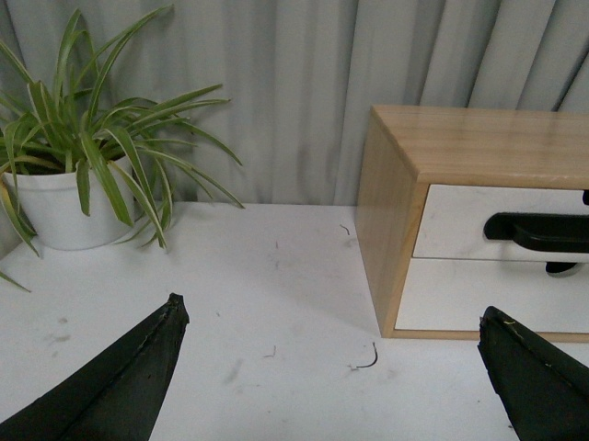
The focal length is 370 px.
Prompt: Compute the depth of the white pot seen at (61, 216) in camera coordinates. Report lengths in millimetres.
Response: 506 millimetres.

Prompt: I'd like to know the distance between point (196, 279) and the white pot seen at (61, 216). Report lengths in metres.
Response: 0.208 metres.

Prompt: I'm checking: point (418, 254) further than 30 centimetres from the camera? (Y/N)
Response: Y.

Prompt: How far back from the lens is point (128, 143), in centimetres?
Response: 45.7 centimetres.

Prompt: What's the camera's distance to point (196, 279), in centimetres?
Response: 50.6 centimetres.

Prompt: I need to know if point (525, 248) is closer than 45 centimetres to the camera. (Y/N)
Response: Y.

